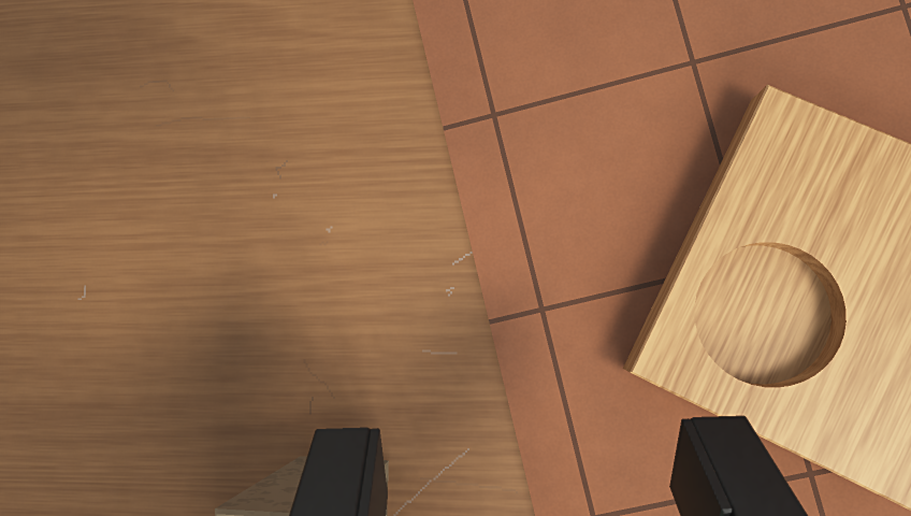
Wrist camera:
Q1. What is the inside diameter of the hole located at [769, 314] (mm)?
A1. 35

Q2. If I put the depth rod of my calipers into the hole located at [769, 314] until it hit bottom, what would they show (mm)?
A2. 8

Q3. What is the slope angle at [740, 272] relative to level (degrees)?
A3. 0

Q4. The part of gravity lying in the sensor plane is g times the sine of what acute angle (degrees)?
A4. 8

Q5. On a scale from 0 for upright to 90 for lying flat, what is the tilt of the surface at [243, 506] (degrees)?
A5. 2

